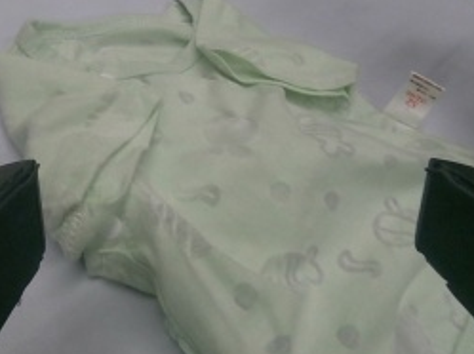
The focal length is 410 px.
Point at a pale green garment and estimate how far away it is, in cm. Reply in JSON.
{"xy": [233, 179], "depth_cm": 16.7}
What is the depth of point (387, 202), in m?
0.198
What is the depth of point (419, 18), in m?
0.355
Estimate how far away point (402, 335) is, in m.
0.161
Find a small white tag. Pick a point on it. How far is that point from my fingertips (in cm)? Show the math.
Where the fingertips would meet: pixel (222, 179), depth: about 11.4 cm
Small white tag: pixel (410, 107), depth: about 26.4 cm
Forward = object depth - fingertip depth = 26.4 - 11.4 = 15.0 cm
Right of the fingertips: about 13.3 cm
Down from the fingertips: about -3.6 cm
Total distance = sqrt(forward^2 + right^2 + down^2) = sqrt(15.0^2 + 13.3^2 + (-3.6)^2) = 20.4 cm
